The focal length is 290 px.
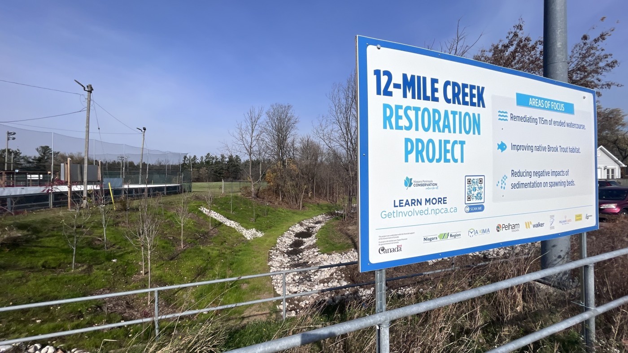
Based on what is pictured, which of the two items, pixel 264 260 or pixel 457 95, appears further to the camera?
pixel 264 260

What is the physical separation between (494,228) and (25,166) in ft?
75.5

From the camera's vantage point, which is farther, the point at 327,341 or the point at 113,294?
the point at 113,294

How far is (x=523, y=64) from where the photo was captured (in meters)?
11.6

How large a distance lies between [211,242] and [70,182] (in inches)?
298

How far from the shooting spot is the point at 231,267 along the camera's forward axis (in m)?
11.4

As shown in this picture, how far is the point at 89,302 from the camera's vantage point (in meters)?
7.55

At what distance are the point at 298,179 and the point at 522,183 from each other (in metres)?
31.1

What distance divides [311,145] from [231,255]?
27786 millimetres

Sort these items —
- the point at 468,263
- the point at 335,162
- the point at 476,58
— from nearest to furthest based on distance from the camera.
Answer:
1. the point at 468,263
2. the point at 476,58
3. the point at 335,162

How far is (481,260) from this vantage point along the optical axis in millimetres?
5723

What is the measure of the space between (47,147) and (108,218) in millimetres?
10475

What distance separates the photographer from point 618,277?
3.41 metres

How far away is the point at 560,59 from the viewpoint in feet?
12.2

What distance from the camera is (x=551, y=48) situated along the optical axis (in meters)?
3.78

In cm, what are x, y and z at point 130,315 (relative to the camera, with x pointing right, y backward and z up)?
(-463, -745, -351)

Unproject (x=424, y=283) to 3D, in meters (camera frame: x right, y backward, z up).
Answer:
(1.53, -4.08, -1.49)

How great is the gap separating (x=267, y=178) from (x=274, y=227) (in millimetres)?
12574

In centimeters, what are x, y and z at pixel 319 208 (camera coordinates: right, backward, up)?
(55, -3119, -344)

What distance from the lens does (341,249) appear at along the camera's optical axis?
1335 centimetres

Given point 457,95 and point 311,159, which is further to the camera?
point 311,159

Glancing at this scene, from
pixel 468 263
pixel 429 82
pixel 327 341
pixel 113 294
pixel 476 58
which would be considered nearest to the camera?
pixel 429 82

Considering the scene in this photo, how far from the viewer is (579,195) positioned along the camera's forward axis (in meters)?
3.15
